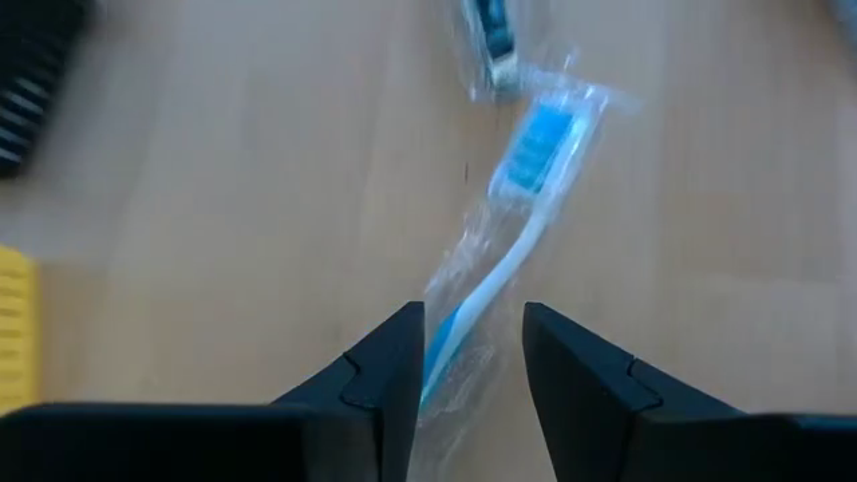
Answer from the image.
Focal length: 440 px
which object is farther from the fingertips, the yellow basket @ (19, 326) or the black slotted basket @ (43, 24)? just the name please.
=> The black slotted basket.
What horizontal direction, left or right, takes the toothbrush @ (537, 173) to the yellow basket @ (19, 326) in this picture?
=> Left.
In the image, is the yellow basket @ (19, 326) down or up with respect to the toothbrush @ (537, 173)?
=> Down.
gripper goes 0.091 m forward, fingertips past the toothbrush @ (537, 173)? Answer yes or no.
=> Yes.
